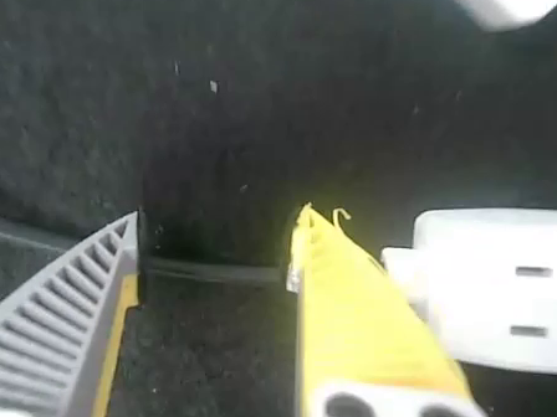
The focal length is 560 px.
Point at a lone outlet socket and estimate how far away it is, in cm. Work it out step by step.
Location: (514, 291)
Edge pixels: (497, 209), (497, 366)
Size in the image = 366 − 209 = 157 px
Real size ≈ 3.2 cm
Distance from the camera = focal length × real size / size in the image = 560 × 3.2 / 157 = 11.4 cm
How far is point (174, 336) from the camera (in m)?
0.128
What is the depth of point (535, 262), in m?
0.109
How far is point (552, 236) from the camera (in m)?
0.109
